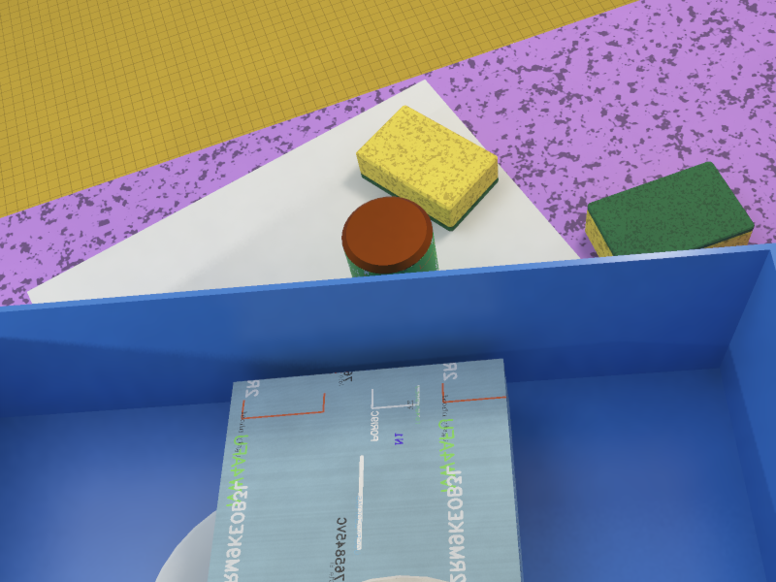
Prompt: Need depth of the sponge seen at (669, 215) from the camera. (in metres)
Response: roughly 0.73m

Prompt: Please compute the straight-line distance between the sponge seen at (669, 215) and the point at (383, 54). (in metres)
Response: roughly 1.18m

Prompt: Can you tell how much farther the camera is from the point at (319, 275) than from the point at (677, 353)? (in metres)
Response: roughly 0.11m

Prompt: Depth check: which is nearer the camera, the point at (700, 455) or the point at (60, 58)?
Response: the point at (700, 455)

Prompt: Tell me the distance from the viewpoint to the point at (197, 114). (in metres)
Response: roughly 1.79m

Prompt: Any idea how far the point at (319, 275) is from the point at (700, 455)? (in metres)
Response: roughly 0.34m

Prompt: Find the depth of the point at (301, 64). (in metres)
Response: roughly 1.83m

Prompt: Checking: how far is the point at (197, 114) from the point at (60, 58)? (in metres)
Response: roughly 0.37m

